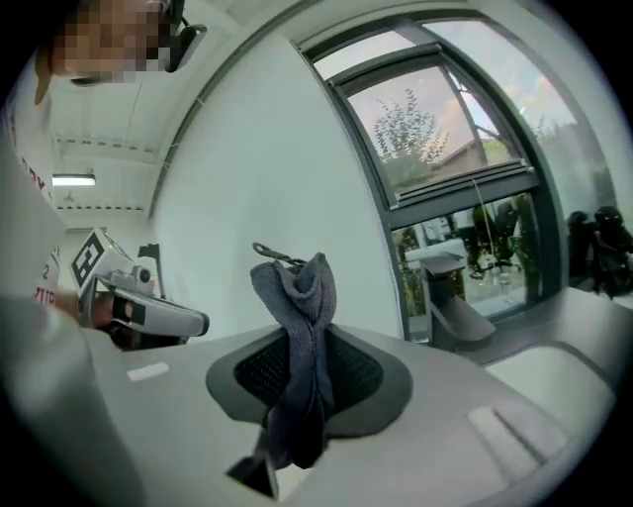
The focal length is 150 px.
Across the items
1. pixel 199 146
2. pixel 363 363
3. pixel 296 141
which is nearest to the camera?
pixel 363 363

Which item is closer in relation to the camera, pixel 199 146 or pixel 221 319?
pixel 221 319

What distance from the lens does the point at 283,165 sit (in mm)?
427

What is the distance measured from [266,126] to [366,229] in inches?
21.18

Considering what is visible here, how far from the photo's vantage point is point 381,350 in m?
0.062

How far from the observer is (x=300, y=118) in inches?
15.38

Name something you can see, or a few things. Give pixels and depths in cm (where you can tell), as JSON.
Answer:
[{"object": "cloth", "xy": [297, 296], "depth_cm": 9.0}, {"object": "faucet", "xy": [451, 296]}]

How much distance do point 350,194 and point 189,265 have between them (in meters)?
1.106

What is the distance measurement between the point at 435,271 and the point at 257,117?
788mm

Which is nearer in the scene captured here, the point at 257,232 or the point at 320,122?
the point at 320,122

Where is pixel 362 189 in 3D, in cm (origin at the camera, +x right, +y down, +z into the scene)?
(11.2, -13.6, 31.9)

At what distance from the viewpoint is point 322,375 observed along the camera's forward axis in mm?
89

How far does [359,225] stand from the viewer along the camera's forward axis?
328 mm

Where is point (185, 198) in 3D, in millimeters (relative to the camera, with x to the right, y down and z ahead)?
(-972, -384, 894)

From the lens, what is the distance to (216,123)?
68.9 cm

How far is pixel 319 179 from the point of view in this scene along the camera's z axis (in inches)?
14.55

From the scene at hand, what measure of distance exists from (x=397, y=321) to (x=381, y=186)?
0.484m

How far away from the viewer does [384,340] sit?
0.070m
